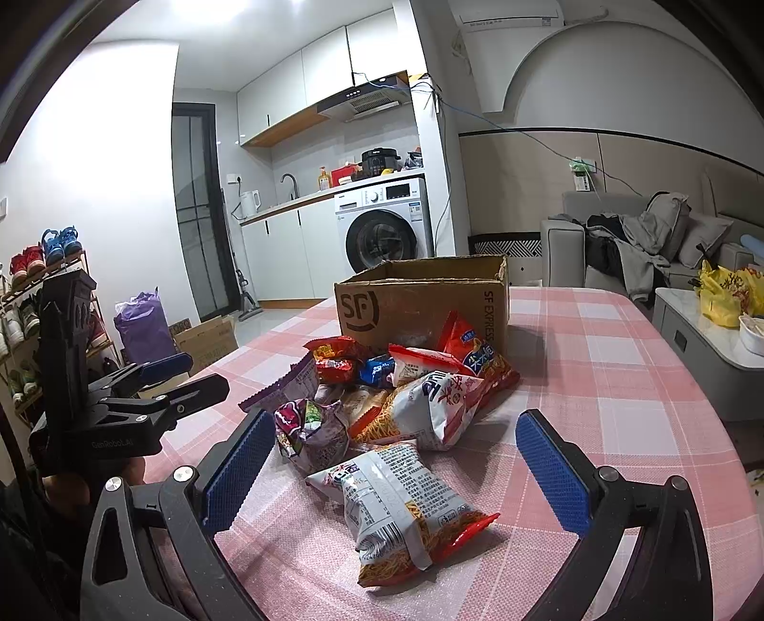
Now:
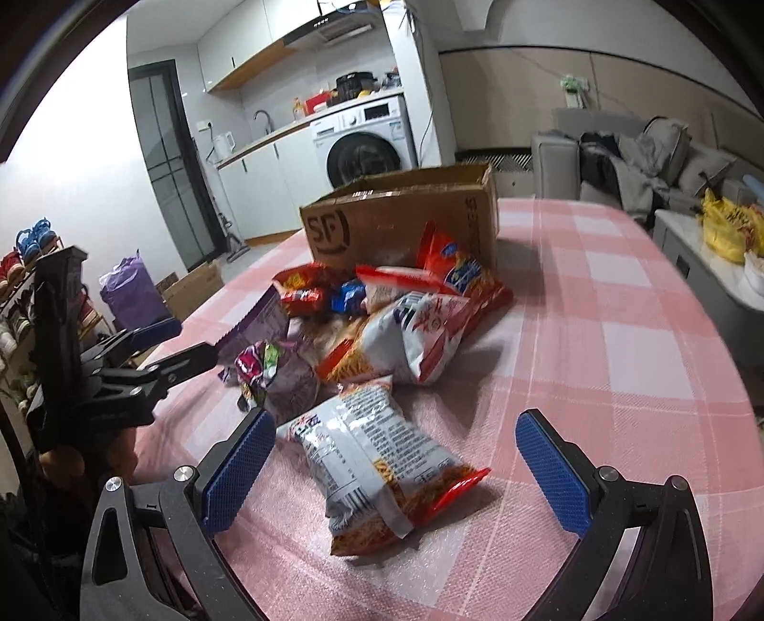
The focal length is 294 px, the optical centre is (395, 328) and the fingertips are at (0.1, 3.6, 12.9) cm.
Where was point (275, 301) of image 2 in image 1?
[312, 366]
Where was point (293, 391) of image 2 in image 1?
[325, 446]
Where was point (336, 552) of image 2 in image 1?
[362, 581]
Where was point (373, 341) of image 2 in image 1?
[402, 409]
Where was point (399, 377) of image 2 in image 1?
[422, 441]
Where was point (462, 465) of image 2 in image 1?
[476, 511]
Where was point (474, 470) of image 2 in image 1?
[486, 515]
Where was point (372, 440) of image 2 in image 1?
[404, 486]
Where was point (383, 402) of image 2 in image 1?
[413, 457]
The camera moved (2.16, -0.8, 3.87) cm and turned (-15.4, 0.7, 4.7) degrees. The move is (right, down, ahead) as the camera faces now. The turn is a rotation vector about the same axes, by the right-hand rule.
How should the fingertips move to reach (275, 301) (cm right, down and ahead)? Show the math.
In image 1: (312, 366)
Lens distortion: too large to triangulate
Depth ≈ 25.1 cm
Right of the camera ≈ -10.9 cm
Down from the camera ≈ -2.4 cm
From the fingertips = (right, down, depth) - fingertips = (-10.9, -2.4, 25.1) - (0.1, 3.6, 12.9) = (-11.0, -6.0, 12.2) cm
Is that point where the fingertips would close? no
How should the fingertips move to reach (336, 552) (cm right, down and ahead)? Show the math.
In image 1: (362, 581)
Lens distortion: too large to triangulate
Depth ≈ 12.1 cm
Right of the camera ≈ -3.2 cm
Down from the camera ≈ 12.1 cm
From the fingertips = (right, down, depth) - fingertips = (-3.2, 12.1, 12.1) - (0.1, 3.6, 12.9) = (-3.3, 8.5, -0.8) cm
Is that point where the fingertips would close? no
